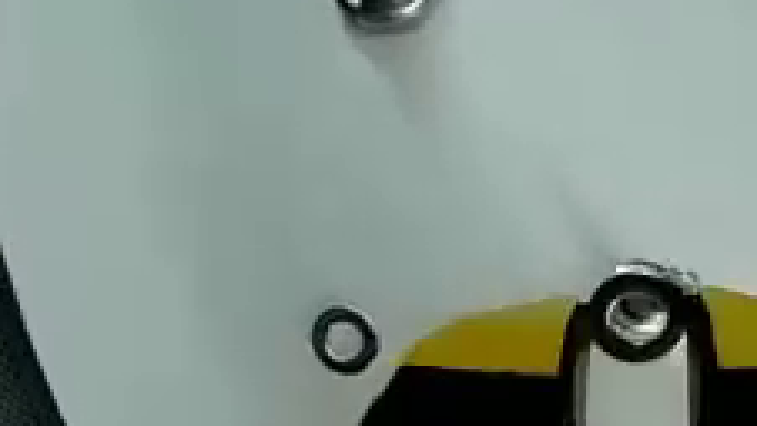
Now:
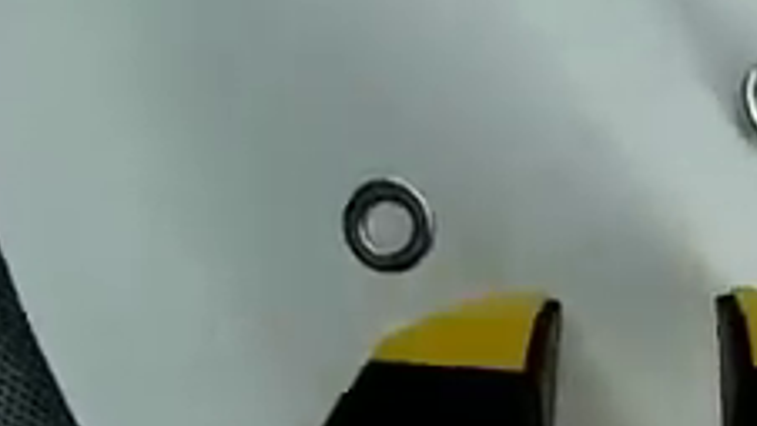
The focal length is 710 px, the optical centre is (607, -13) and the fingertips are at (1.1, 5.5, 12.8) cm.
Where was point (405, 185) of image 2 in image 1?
[358, 313]
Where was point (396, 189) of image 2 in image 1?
[352, 315]
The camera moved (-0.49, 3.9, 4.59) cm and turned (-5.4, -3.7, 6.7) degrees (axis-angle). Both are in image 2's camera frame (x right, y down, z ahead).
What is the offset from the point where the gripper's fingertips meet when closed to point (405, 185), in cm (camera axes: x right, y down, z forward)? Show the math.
In image 1: (358, 313)
Lens distortion: too large to triangulate
Depth by eye ≈ 13.7 cm
Right of the camera ≈ -4.1 cm
Down from the camera ≈ 4.1 cm
Offset = (right, down, depth) - fingertips = (-4.1, 4.1, 13.7) - (1.1, 5.5, 12.8) = (-5.2, -1.4, 0.9) cm
Between the fingers? no
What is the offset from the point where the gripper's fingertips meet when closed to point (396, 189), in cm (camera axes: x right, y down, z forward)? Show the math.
In image 1: (352, 315)
Lens distortion: too large to triangulate
Depth by eye ≈ 13.6 cm
Right of the camera ≈ -4.3 cm
Down from the camera ≈ 4.1 cm
Offset = (right, down, depth) - fingertips = (-4.3, 4.1, 13.6) - (1.1, 5.5, 12.8) = (-5.4, -1.4, 0.8) cm
Between the fingers? no
